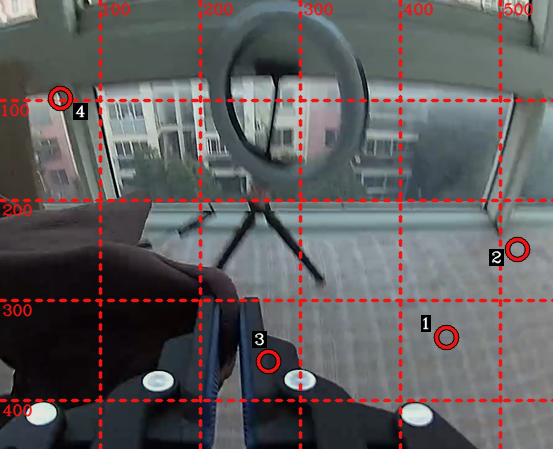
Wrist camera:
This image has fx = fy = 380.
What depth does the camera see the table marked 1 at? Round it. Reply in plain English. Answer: 0.61m or so.
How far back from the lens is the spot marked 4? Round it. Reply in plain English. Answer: Its depth is about 0.62m.
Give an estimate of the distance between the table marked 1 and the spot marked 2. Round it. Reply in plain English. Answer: Around 0.37m, point to point.
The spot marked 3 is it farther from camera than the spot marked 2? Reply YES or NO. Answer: NO
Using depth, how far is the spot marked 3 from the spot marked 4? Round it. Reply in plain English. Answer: It's about 0.72m.
